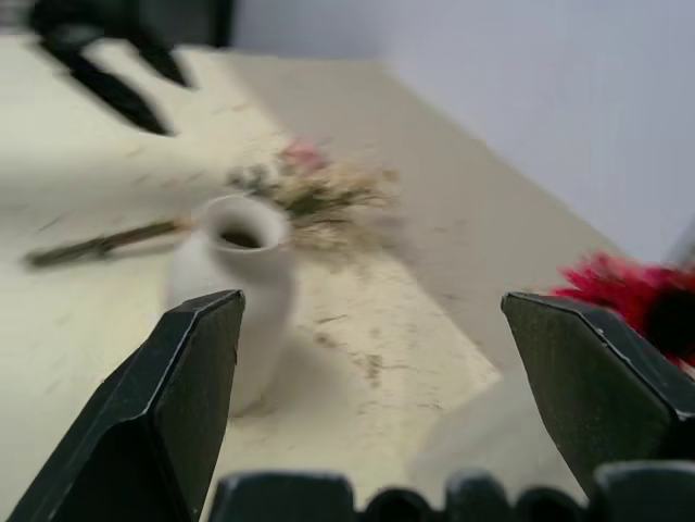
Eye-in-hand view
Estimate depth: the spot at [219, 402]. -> about 8.4 centimetres
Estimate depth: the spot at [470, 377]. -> about 38.7 centimetres
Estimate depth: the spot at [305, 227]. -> about 41.8 centimetres
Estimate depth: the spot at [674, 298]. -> about 18.4 centimetres
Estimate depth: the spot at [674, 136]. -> about 58.0 centimetres
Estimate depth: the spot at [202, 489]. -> about 7.1 centimetres
